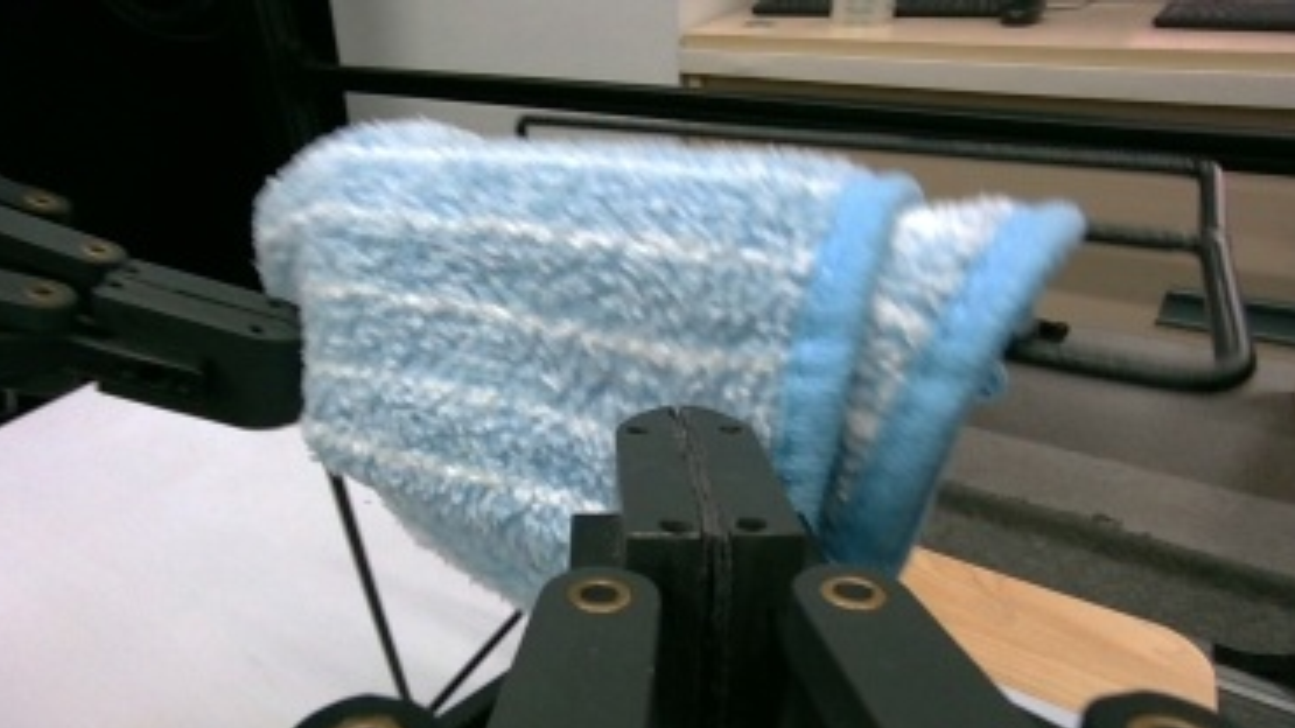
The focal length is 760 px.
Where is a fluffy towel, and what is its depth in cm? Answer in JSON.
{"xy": [544, 288], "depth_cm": 13.8}
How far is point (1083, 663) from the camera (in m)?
0.387
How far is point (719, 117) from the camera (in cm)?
104.2
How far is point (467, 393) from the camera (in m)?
0.144
